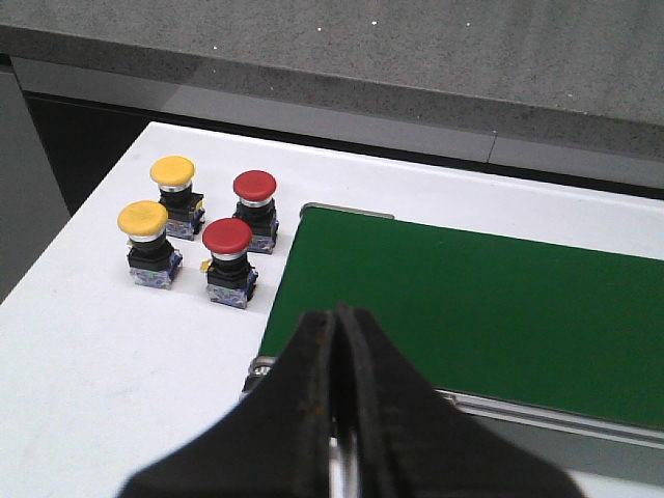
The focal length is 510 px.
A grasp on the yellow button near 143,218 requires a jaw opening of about 0.037 meters.
